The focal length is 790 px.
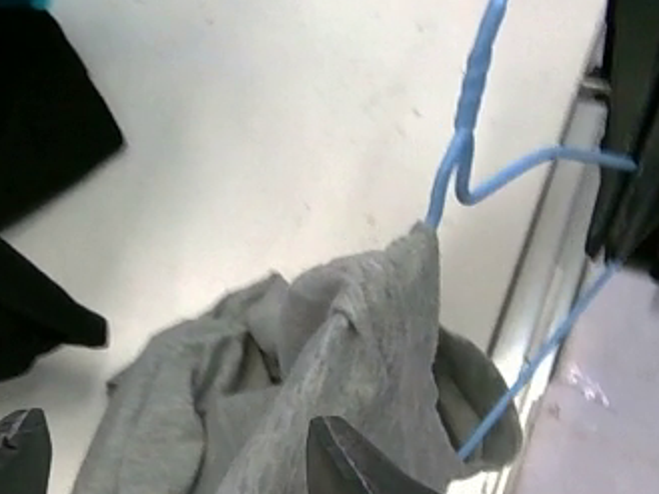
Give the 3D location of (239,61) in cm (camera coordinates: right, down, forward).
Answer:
(-7.6, -15.3, 66.9)

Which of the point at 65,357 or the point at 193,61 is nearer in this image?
the point at 65,357

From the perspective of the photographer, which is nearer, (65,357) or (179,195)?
(65,357)

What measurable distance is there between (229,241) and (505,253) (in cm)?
19.9

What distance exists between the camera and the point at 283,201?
609 mm

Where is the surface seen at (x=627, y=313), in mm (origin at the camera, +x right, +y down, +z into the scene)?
(198, 46, 564)

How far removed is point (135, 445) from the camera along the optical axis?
1.530ft

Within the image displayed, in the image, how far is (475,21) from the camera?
0.681m

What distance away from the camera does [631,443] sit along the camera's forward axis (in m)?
0.522

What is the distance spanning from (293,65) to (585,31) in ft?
0.749

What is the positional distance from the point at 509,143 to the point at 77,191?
33.4cm

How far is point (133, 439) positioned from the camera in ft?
1.541

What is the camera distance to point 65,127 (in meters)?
0.609

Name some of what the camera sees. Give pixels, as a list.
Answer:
- hanger [489, 37]
- shirt [239, 459]

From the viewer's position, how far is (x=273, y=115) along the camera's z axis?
64.4 cm

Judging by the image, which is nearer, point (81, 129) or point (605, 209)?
point (605, 209)

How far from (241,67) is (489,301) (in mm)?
279

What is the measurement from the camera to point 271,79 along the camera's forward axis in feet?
2.168
